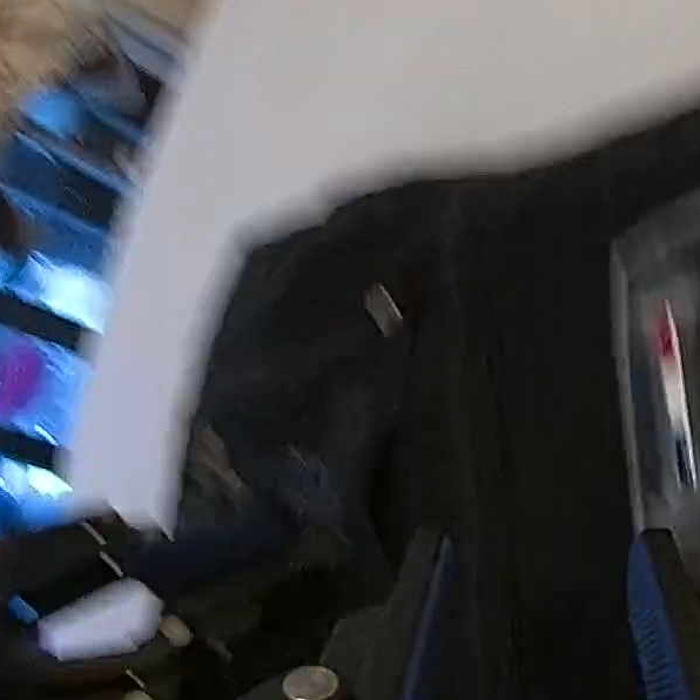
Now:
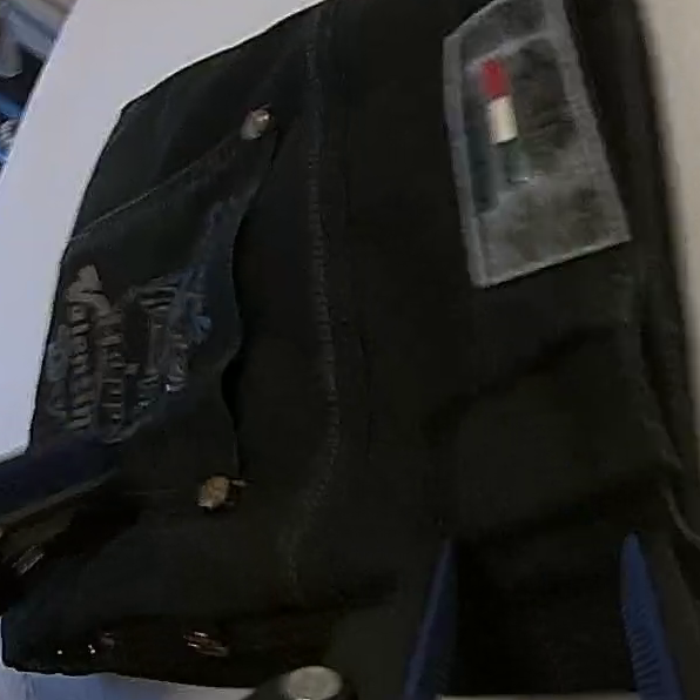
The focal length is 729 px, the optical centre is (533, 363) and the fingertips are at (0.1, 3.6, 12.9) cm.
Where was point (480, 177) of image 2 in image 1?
[649, 453]
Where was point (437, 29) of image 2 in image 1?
[599, 232]
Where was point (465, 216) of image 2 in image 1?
[632, 492]
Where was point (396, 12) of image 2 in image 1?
[552, 210]
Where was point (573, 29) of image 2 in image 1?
out of view
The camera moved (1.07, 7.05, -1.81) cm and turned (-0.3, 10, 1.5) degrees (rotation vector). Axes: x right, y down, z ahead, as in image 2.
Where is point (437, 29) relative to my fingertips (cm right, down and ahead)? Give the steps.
Same point in image 1: (599, 232)
Lens distortion: too large to triangulate
Estimated depth: about 20.0 cm
Right of the camera: about -2.9 cm
Down from the camera: about -10.0 cm
Offset = (right, down, depth) - fingertips = (-2.9, -10.0, 20.0) - (0.1, 3.6, 12.9) = (-3.0, -13.6, 7.1) cm
If I closed now, would that point be between the fingertips? no
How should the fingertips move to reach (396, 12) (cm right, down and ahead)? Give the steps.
Same point in image 1: (552, 210)
Lens distortion: too large to triangulate
Estimated depth: about 20.9 cm
Right of the camera: about -4.3 cm
Down from the camera: about -11.1 cm
Offset = (right, down, depth) - fingertips = (-4.3, -11.1, 20.9) - (0.1, 3.6, 12.9) = (-4.4, -14.7, 8.0) cm
If I closed now, would that point be between the fingertips? no
